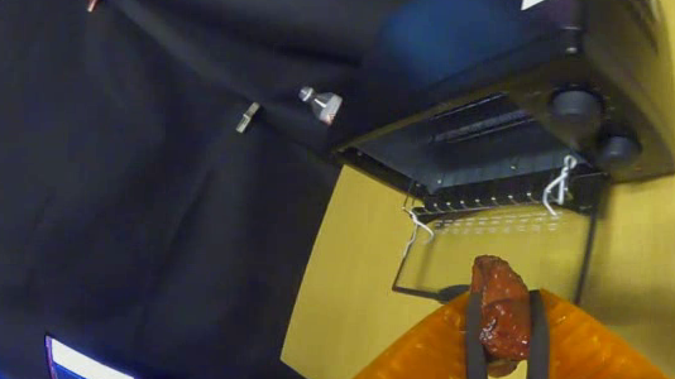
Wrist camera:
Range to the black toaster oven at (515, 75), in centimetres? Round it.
Around 24 cm.
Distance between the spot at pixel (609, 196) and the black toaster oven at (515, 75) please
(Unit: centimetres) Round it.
Around 19 cm.
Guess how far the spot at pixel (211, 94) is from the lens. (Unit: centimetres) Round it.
Around 125 cm.
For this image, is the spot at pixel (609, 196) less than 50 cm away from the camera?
Yes.
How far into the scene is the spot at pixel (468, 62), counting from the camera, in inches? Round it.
Around 11 in.
